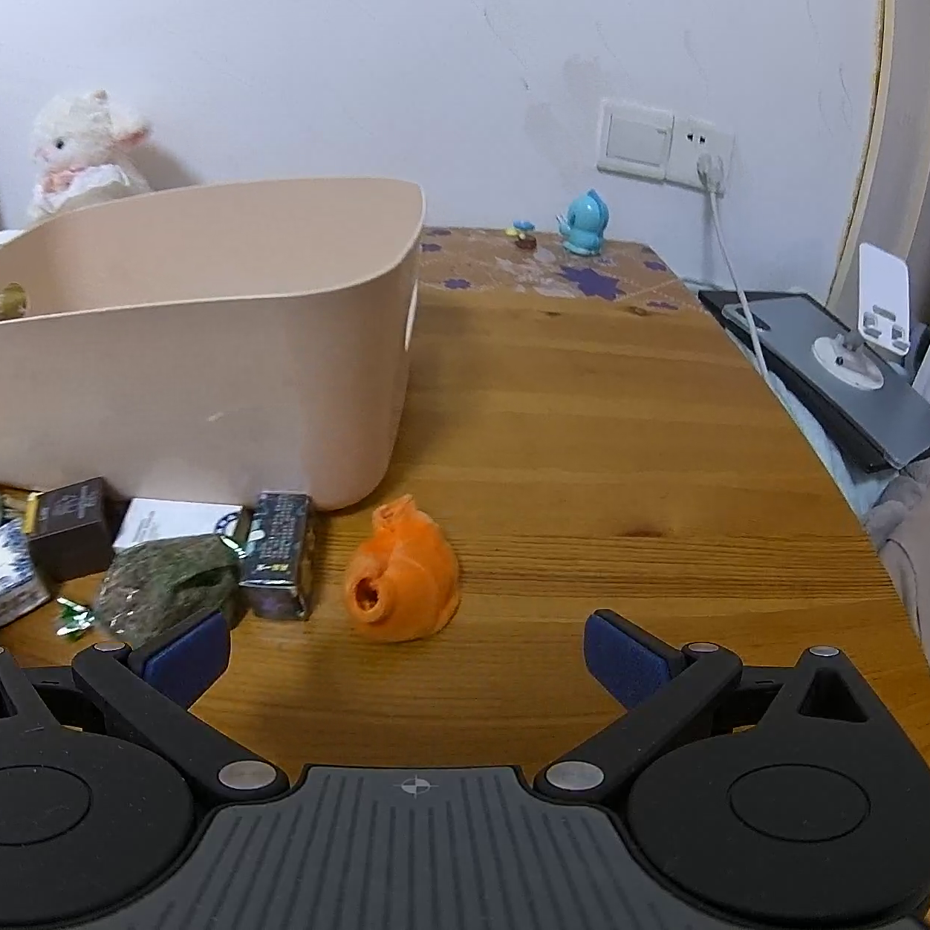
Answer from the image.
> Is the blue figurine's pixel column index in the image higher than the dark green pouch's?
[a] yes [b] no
[a]
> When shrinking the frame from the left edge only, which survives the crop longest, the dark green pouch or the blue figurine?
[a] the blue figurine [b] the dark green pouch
[a]
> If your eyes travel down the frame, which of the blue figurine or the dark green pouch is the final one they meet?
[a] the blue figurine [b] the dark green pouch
[b]
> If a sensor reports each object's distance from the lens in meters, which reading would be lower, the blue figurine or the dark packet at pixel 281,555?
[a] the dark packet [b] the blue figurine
[a]
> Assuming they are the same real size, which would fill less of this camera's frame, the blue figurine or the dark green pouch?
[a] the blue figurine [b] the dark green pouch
[a]
